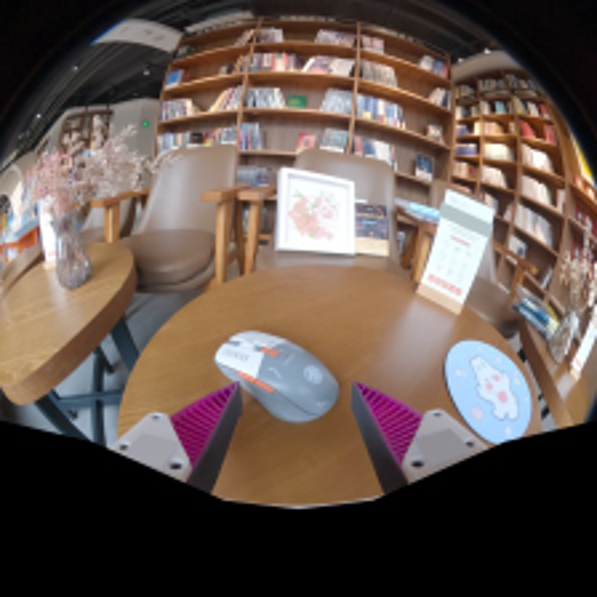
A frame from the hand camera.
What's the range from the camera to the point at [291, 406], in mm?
187mm or so.
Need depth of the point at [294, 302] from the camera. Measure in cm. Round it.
Approximately 35cm.
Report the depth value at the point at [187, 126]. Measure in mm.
Around 1525mm.
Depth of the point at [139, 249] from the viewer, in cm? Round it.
Looks like 69cm.
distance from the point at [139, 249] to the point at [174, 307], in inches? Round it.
roughly 21in
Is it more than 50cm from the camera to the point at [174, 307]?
yes
